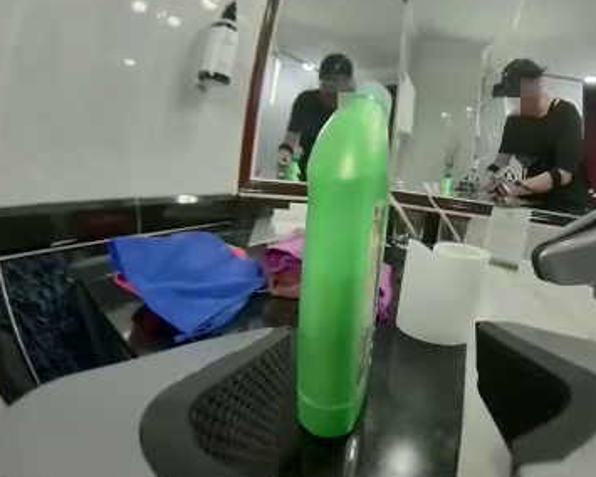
Query: depth of the spot at pixel <193, 31> relative to the spot at pixel <413, 372>, how much more
Report lengths in centimeters. Leave out the unit.
Result: 20.0
Query: Tell me the distance from the viewpoint to the spot at pixel <442, 74>. Report lengths in centimeters. Leave out the unit.
Result: 161.9
Query: What's the depth to the spot at pixel <217, 328>? Report lengths in centimeters. Leave out the unit.
Result: 27.9
Query: what is distance of the spot at pixel <593, 311> to the camera
Report lengths in centimeters. Leave out the unit.
Result: 22.5
Query: How far away does the spot at pixel <376, 197> sit from the point where this was shot? Report lengths in centimeters. Leave out the unit.
Result: 12.0
